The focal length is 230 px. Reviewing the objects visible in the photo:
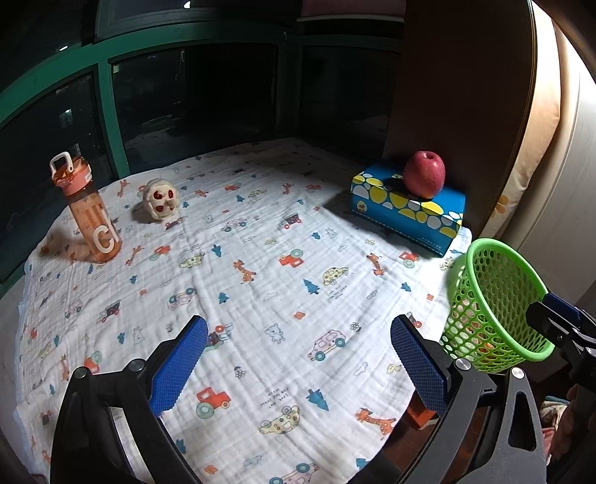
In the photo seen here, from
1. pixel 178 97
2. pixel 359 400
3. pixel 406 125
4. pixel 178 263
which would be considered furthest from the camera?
pixel 178 97

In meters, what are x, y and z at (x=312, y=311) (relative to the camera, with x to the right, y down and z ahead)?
(0.020, 0.080, 0.308)

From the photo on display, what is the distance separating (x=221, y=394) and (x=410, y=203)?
40.8cm

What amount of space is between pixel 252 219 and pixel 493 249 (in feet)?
1.691

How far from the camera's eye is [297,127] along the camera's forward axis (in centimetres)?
82.7

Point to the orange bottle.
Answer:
(88, 212)

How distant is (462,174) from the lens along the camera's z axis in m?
0.390

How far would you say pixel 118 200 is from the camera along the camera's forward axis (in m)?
0.477

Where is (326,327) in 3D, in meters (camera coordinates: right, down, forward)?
(0.038, 0.097, 0.291)

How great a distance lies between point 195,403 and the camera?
0.672ft

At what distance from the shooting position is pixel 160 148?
540 millimetres

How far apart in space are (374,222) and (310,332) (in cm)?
27.7

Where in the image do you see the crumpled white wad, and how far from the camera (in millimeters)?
(160, 201), 405 millimeters

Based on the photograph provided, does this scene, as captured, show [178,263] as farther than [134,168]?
No

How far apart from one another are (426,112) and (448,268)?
341mm

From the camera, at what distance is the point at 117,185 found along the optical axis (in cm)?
45.8

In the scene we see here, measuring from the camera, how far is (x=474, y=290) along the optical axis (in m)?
0.260

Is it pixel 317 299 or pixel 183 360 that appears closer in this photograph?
pixel 183 360

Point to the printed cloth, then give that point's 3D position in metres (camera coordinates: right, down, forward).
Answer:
[261, 283], at (-0.054, 0.045, 0.339)

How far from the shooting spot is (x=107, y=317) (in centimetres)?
26.6
